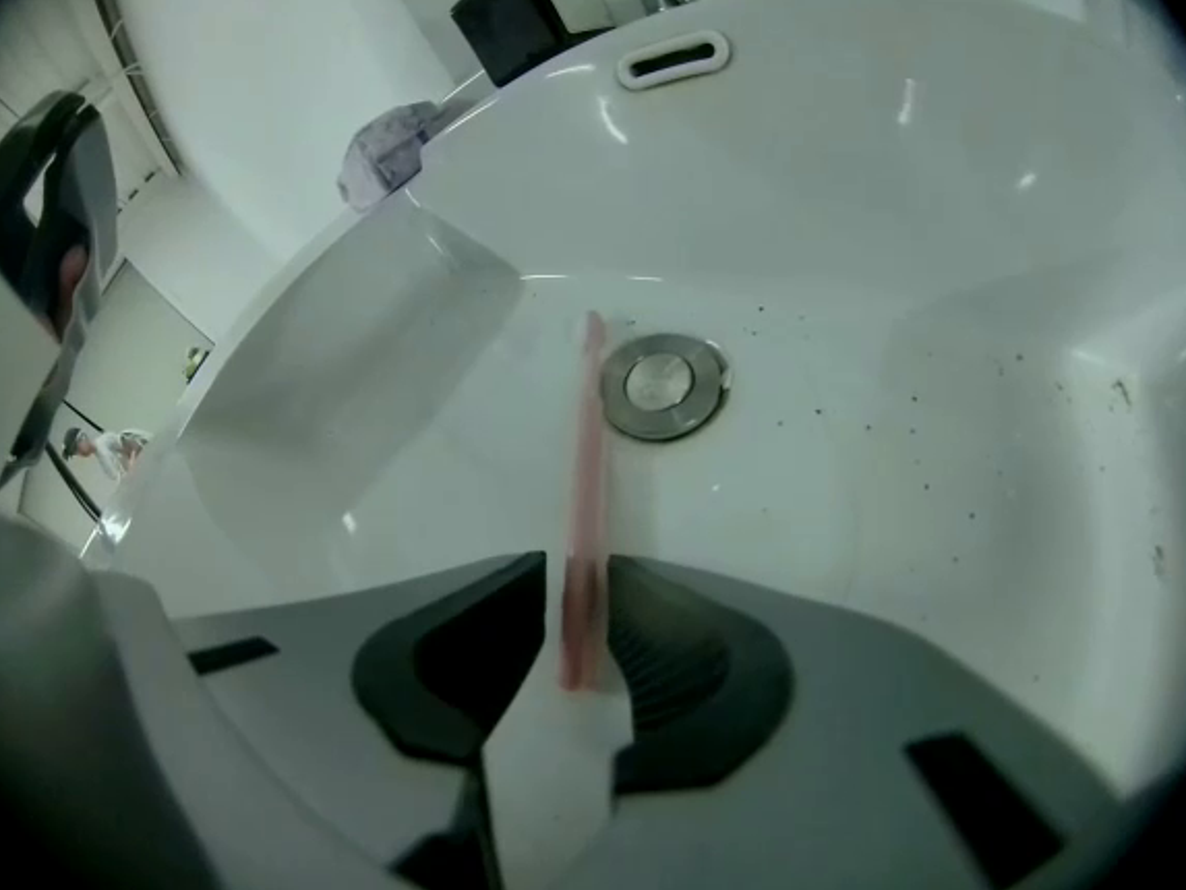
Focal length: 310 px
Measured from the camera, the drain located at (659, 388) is 14.7 cm away.
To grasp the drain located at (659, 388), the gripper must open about 6.0 cm.
